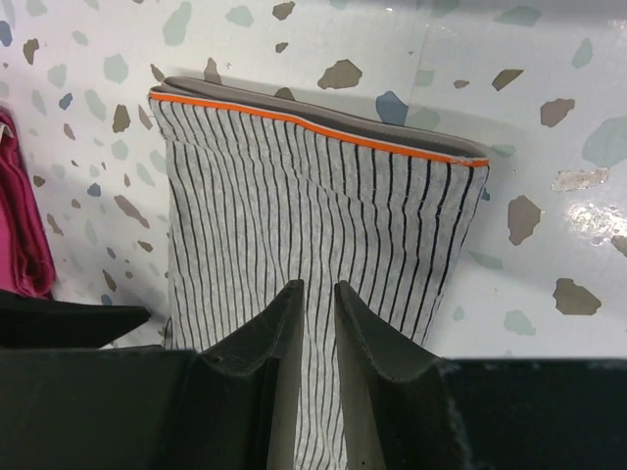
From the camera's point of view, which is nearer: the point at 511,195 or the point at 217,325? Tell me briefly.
The point at 511,195, I think.

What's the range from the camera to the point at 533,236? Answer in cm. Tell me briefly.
Close to 15.4 centimeters.

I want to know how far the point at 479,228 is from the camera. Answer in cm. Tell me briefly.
Around 16.2 centimeters.

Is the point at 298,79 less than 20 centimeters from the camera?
Yes

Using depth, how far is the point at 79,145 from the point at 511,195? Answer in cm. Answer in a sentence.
I'd say 25.5 centimeters.

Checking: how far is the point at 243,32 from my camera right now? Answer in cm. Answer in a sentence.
The camera is 16.8 centimeters from the point at 243,32.

